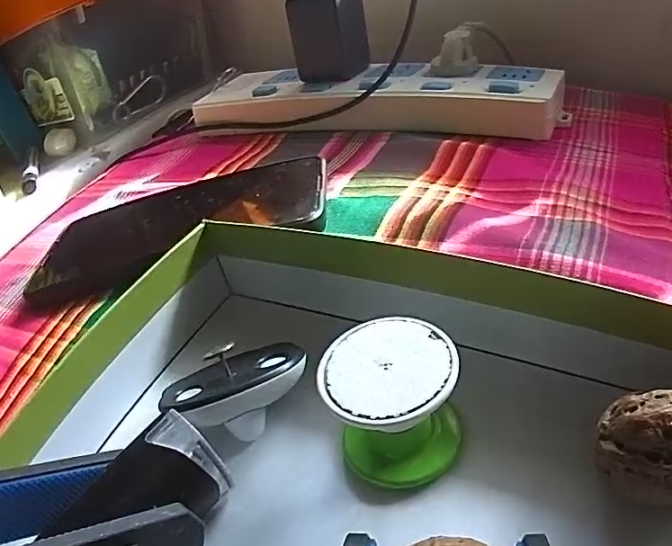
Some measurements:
> From the camera, how far is the spot at 332,357? Measure in cm. Digits only.
13.6
> Depth check: is the spot at 604,118 in front of the spot at 285,405 from the camera's point of view? Yes or no?
No
> distance camera the spot at 555,472
Measure in cm. Digits only.
12.9
> Is the spot at 409,112 or the spot at 126,46 the nearer one?
spot at 409,112
> The spot at 332,357 and the spot at 604,118: distance? Measure in cm. Digits only.
28.9
